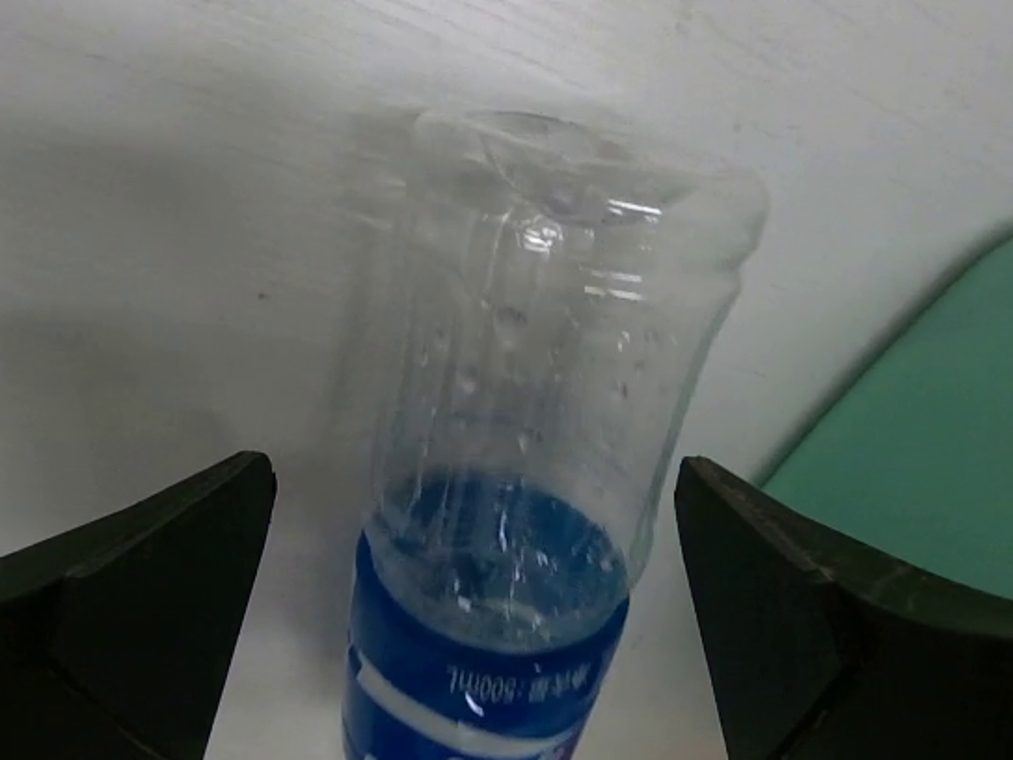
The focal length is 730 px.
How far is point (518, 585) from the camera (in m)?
0.153
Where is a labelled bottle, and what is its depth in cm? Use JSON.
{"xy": [570, 261], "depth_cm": 17.5}
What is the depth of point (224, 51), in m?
0.135
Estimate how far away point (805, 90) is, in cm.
17.1
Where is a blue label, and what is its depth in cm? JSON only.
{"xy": [462, 734], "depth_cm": 15.3}
